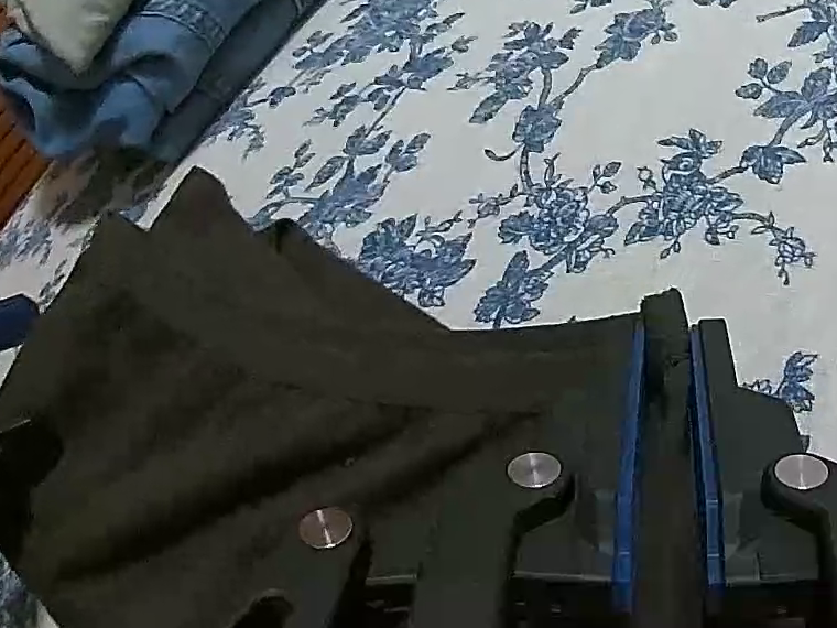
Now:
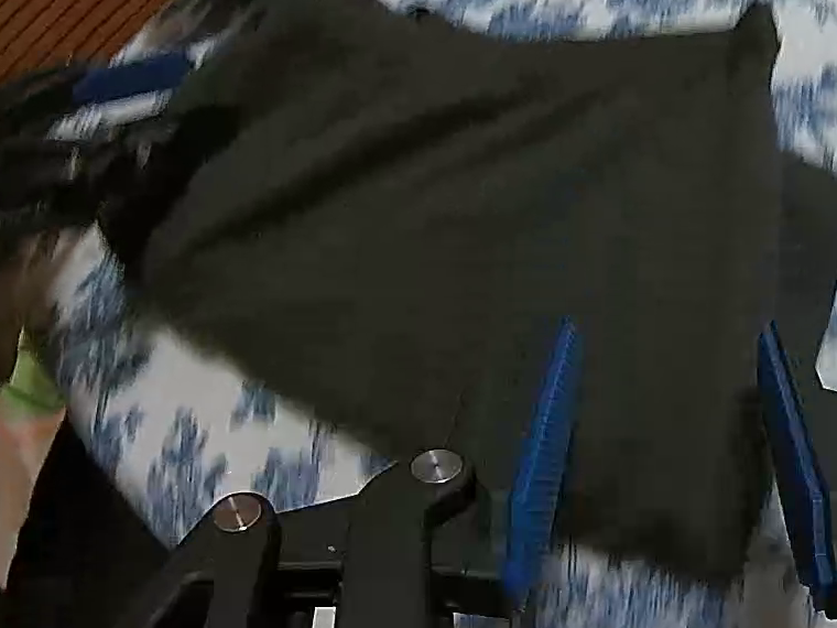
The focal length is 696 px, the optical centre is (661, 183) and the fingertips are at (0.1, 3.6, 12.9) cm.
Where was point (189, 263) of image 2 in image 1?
[55, 593]
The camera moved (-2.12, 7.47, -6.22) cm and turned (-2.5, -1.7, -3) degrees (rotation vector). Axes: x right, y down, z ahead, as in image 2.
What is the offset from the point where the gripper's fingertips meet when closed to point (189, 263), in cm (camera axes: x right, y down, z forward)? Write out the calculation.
In image 1: (55, 593)
Lens distortion: too large to triangulate
Depth by eye ≈ 19.3 cm
Right of the camera ≈ -15.8 cm
Down from the camera ≈ 2.7 cm
Offset = (right, down, depth) - fingertips = (-15.8, 2.7, 19.3) - (0.1, 3.6, 12.9) = (-15.9, -0.9, 6.4) cm
Between the fingers? no
